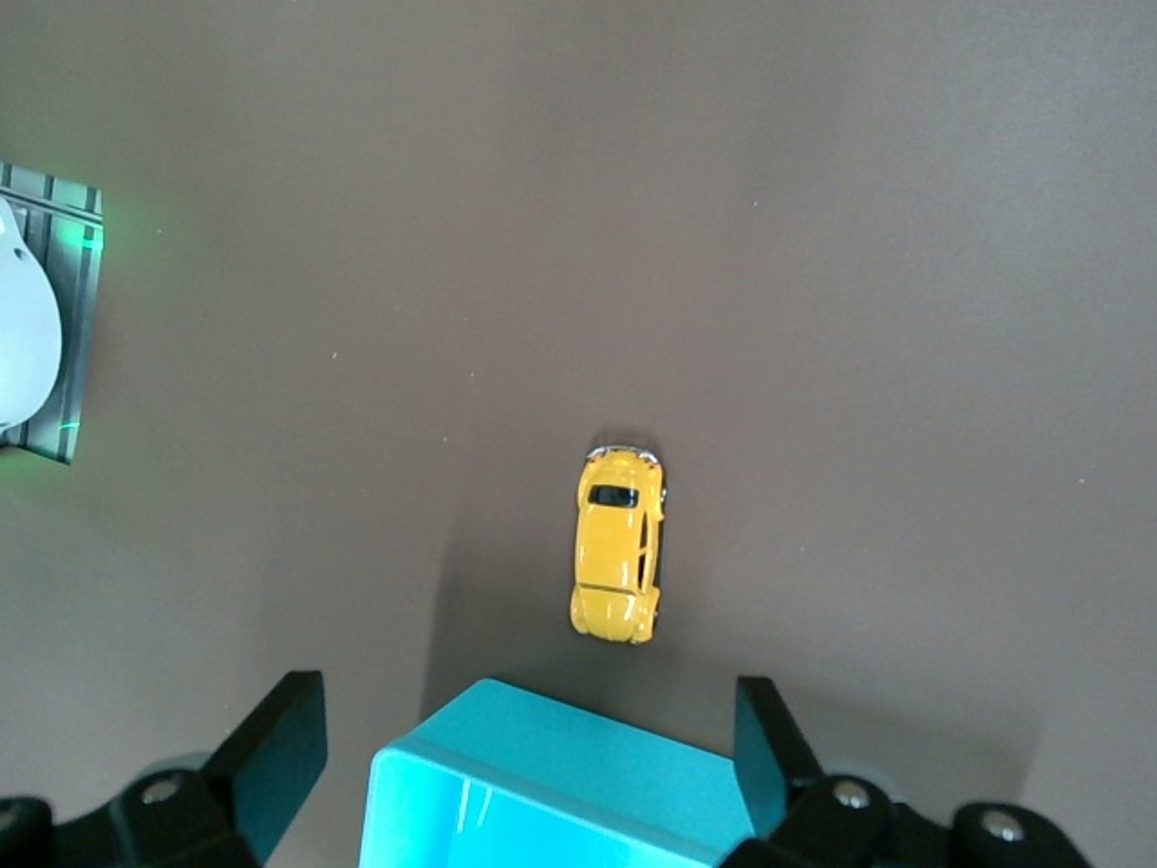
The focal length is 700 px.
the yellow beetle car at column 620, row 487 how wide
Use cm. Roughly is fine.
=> 5 cm
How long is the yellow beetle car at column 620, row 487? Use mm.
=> 106 mm
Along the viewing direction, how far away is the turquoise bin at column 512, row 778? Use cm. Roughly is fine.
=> 33 cm
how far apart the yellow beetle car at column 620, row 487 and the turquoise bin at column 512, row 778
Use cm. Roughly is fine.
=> 15 cm
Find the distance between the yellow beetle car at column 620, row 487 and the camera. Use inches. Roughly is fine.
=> 14 in
